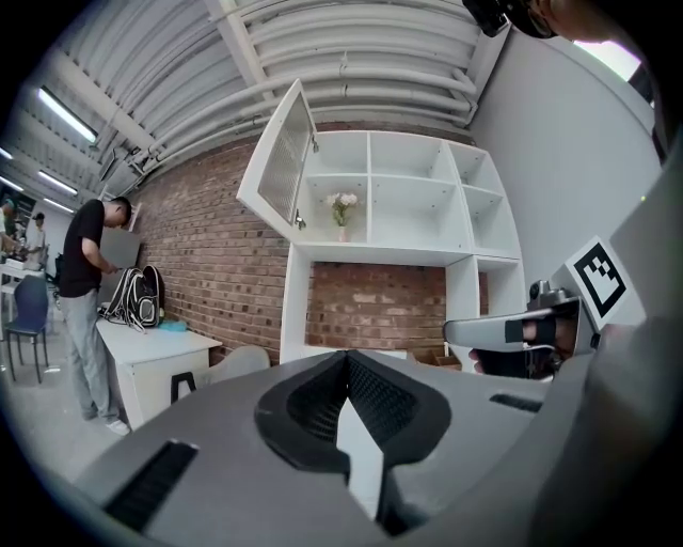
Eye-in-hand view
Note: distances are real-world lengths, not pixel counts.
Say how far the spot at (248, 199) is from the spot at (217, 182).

Just about 53.5 inches.

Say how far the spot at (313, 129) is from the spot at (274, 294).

Just about 35.4 inches.

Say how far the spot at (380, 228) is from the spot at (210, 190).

Just about 57.8 inches.

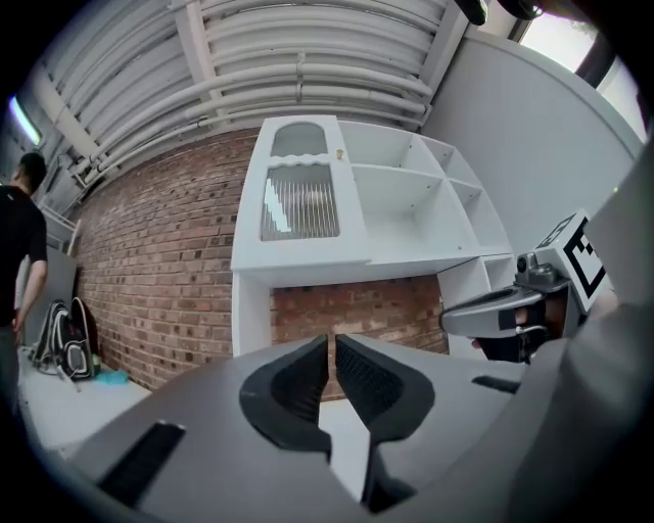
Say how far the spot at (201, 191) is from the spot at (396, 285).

Just about 46.3 inches.

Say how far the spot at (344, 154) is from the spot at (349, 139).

Just about 12.6 inches.

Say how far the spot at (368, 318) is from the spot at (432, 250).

Just about 15.7 inches.

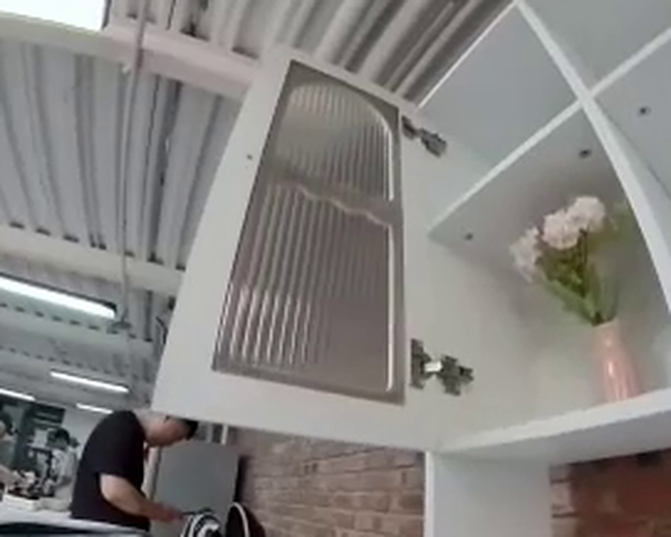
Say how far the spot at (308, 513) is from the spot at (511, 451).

Just about 46.6 inches.

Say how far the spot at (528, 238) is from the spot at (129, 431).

Just about 60.5 inches.

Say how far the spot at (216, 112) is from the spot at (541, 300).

Just about 73.8 inches.

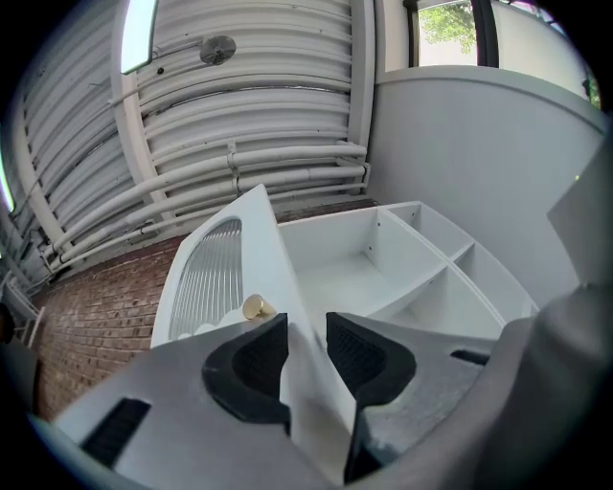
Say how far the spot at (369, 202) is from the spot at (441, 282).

Just about 43.5 inches.

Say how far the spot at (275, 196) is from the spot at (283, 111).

Just about 30.4 inches.

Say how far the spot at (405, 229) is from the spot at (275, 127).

Just about 48.8 inches.

